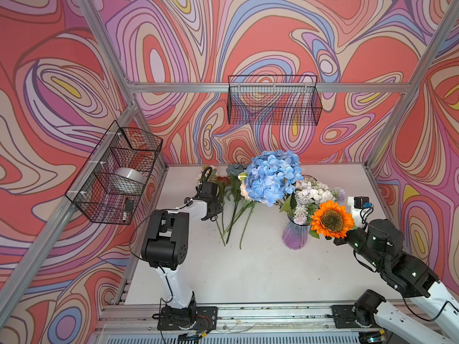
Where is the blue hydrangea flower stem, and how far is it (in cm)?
(269, 173), 55.7 cm
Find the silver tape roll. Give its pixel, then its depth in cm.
(125, 180), 71.2 cm
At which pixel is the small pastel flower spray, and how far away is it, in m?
(243, 176), 0.642 m
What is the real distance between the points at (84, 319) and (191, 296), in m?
0.36
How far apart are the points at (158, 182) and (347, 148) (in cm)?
109.2
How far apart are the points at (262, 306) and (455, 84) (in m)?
1.02
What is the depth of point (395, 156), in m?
1.06
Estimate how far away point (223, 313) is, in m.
0.76
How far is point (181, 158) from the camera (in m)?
1.24
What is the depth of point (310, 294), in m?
0.81
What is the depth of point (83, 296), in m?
0.68
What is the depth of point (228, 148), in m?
1.20
